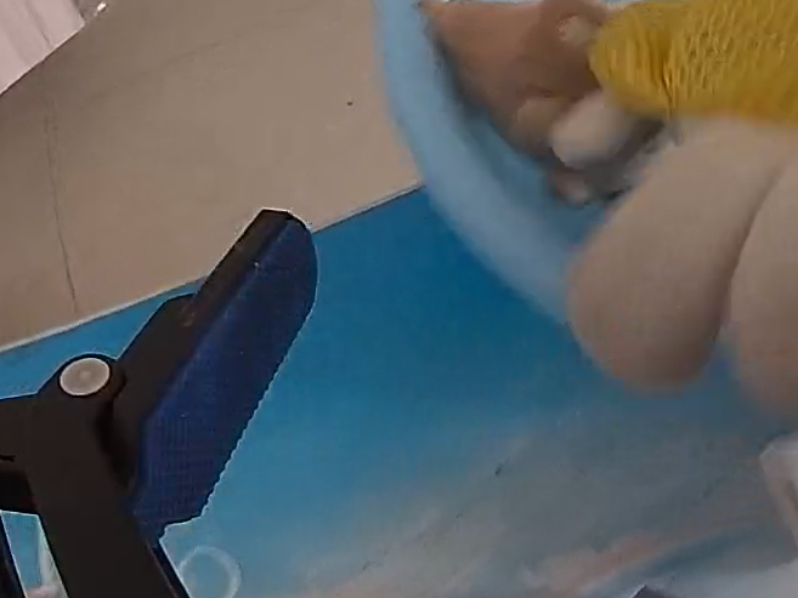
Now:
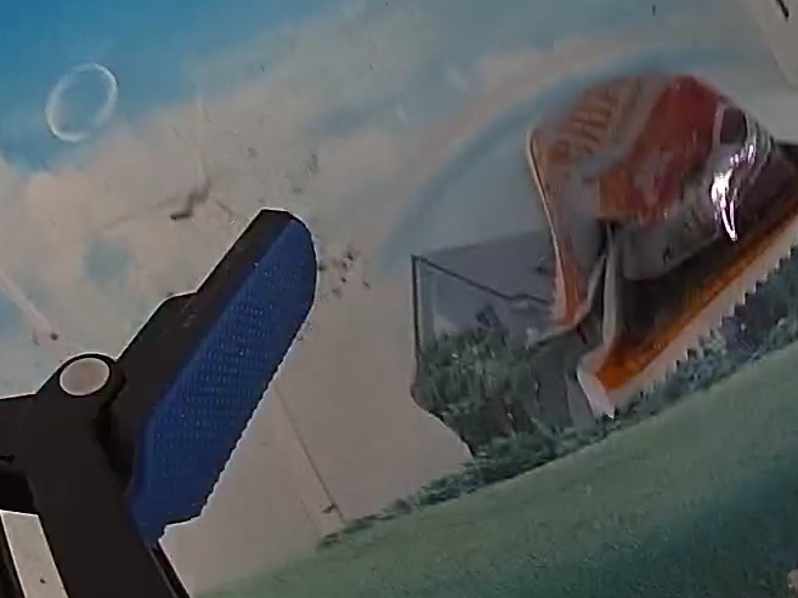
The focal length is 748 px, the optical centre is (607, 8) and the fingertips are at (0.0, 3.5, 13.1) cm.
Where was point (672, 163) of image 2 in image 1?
out of view
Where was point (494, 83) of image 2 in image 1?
[561, 580]
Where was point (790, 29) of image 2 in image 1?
out of view
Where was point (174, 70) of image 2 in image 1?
[285, 562]
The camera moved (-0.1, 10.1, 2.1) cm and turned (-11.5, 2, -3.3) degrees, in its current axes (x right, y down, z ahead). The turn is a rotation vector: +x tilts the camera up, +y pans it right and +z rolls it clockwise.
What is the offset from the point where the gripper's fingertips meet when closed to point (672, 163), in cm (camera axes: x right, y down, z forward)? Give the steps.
In image 1: out of view, so can't triangulate
Depth ≈ 12.1 cm
Right of the camera = (x - centre x) * depth / focal length = (672 - 607) * 12.1 / 748 = 1.1 cm
Down from the camera = (y - centre y) * depth / focal length = (163 - 8) * 12.1 / 748 = 2.5 cm
Offset = (right, down, depth) - fingertips = (1.1, 2.5, 12.1) - (0.0, 3.5, 13.1) = (1.1, -1.0, -1.0) cm
Is that point where the fingertips would close? maybe
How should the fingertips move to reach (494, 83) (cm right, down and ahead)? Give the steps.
In image 1: (561, 580)
Lens distortion: too large to triangulate
Depth ≈ 16.2 cm
Right of the camera = (x - centre x) * depth / focal length = (494 - 607) * 16.2 / 748 = -2.4 cm
Down from the camera = (y - centre y) * depth / focal length = (83 - 8) * 16.2 / 748 = 1.6 cm
Offset = (right, down, depth) - fingertips = (-2.4, 1.6, 16.2) - (0.0, 3.5, 13.1) = (-2.4, -1.9, 3.1) cm
Is that point where the fingertips would close? no
